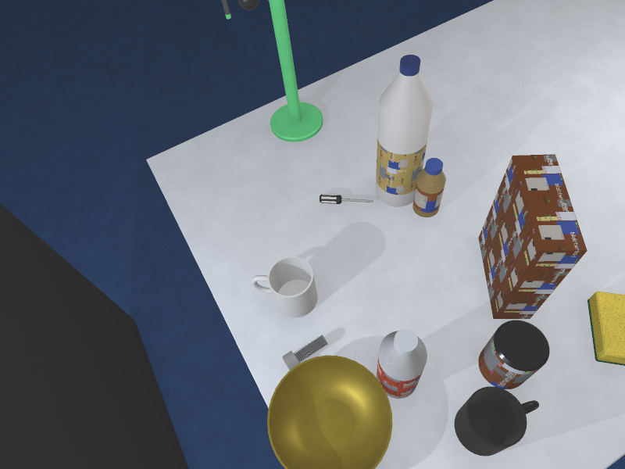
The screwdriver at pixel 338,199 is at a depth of 36 inches.
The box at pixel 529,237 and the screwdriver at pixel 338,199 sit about 16 inches from each other.
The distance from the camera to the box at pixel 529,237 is 23 inches.
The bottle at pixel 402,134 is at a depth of 29 inches.
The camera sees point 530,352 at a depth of 24 inches.
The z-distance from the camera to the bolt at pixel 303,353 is 29 inches.
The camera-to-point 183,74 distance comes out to 87 inches.
